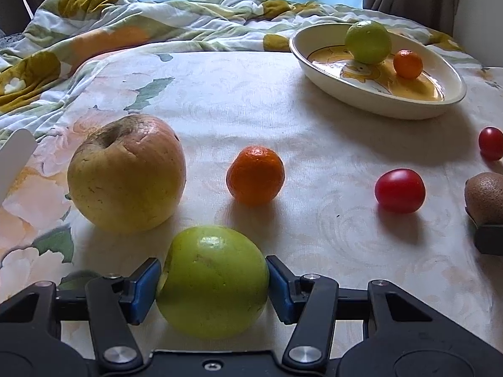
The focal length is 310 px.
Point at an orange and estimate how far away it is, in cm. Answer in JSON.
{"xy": [255, 175], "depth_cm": 17.7}
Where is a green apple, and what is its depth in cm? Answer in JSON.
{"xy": [213, 281], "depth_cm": 11.2}
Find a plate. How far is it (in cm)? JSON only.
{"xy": [433, 86], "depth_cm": 27.1}
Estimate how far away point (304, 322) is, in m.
0.075
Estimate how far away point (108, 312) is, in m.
0.079
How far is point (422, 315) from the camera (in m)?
0.071
